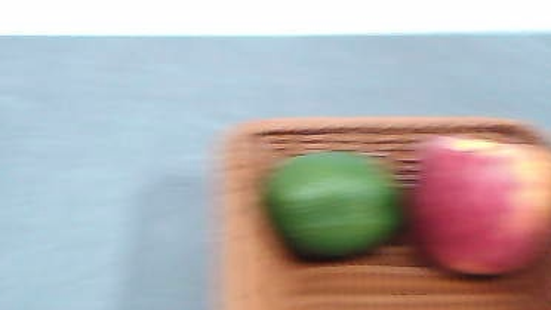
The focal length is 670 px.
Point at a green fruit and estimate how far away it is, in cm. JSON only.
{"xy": [331, 202], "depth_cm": 35.1}
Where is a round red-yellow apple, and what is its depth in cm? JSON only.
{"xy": [486, 195], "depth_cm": 33.1}
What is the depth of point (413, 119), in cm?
41.0
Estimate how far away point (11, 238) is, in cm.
41.8
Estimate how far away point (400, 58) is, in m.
0.661
